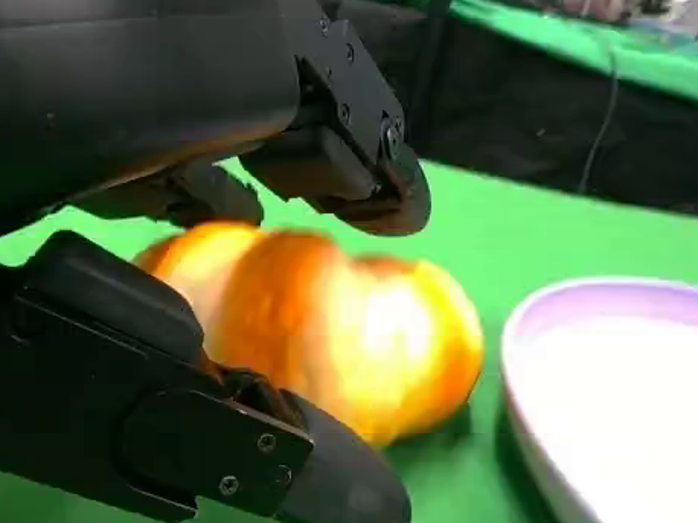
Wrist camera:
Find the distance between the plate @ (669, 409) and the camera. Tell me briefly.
Estimated at 8.1 in.

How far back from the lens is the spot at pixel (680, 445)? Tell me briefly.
Around 7.4 in.

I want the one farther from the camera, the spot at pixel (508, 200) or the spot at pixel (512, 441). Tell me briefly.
The spot at pixel (508, 200), I'd say.

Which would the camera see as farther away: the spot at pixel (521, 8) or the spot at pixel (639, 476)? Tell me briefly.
The spot at pixel (521, 8) is further.

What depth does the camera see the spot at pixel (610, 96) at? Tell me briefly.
It's about 29.9 in away.

